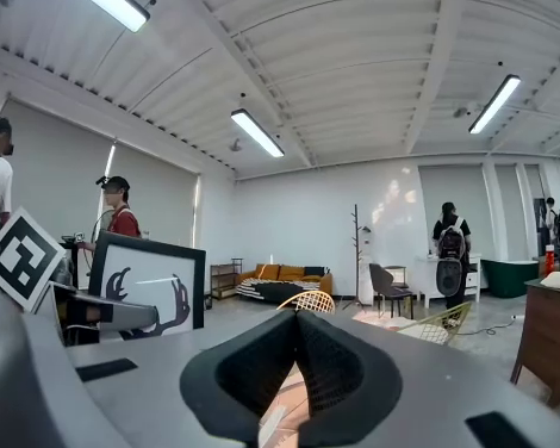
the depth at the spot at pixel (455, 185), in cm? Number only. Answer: 287.5
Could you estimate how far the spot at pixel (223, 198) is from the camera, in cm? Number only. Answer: 466.8
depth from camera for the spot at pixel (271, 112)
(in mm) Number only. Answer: 2372
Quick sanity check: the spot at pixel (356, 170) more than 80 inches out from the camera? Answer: yes
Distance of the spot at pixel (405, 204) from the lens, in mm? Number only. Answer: 3215
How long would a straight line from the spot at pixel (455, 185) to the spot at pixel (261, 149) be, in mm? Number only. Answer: 4374
